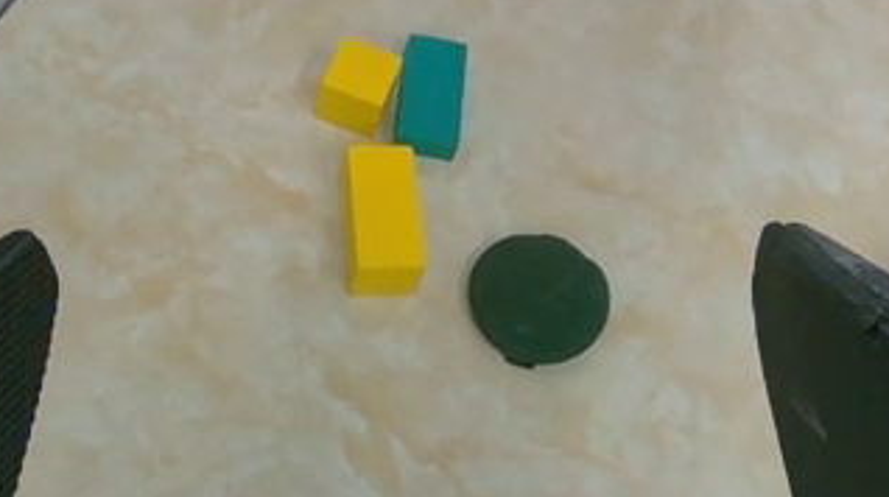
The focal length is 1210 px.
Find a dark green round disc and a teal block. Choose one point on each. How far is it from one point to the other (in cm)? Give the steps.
Dark green round disc: pixel (535, 286), depth ≈ 44.9 cm
Teal block: pixel (429, 127), depth ≈ 47.4 cm
Gap in the image plane ≈ 7.0 cm
Depth gap = 47.4 - 44.9 = 2.5 cm
Straight-line distance = √(gap in the image plane² + depth gap²) = √(7.0² + 2.5²) = 7.4 cm
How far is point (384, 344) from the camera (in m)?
0.436
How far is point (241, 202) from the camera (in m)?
0.458
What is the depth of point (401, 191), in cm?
44.2
